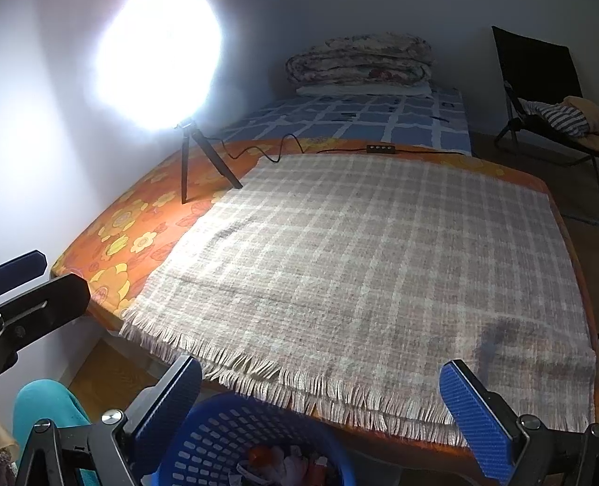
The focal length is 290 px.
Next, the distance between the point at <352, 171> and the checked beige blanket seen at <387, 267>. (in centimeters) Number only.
27.7
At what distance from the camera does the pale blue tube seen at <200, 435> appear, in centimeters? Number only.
Pale blue tube not found
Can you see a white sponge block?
No
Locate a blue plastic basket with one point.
<204, 459>
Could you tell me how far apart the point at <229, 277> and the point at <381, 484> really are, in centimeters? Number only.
44.8
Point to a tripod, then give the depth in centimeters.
<185, 164>, 58.6 cm
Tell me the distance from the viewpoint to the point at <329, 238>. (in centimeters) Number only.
43.0
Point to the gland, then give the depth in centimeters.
Not in the image
